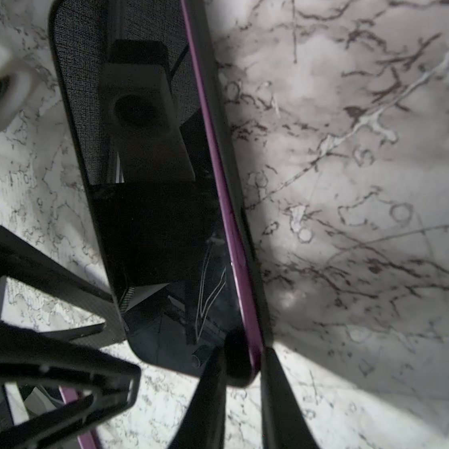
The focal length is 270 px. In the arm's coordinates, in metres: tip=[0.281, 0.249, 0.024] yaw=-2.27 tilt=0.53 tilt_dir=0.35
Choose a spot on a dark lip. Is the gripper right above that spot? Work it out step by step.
Dark lip: pixel (242, 227)
Where the gripper would land: (245, 357)
Offset right in the image ≈ -0.005 m
Offset up in the image ≈ 0.043 m
Image right, in the arm's axes = (cos(yaw), sin(yaw)) = (cos(-2.27), sin(-2.27)) = (-0.644, -0.765)
Image up, in the arm's axes = (-sin(yaw), cos(yaw)) = (0.765, -0.644)
Move = offset right × image right + offset up × image up = -0.005 × (-0.644, -0.765) + 0.043 × (0.765, -0.644) = (0.036, -0.024) m
New position = tip + move = (0.281, 0.249) + (0.036, -0.024) = (0.317, 0.225) m
Length of the move = √(0.036² + (-0.024)²) = 0.043 m
Lined up (within 0.02 m)? 0.043 ≥ 0.02, so no
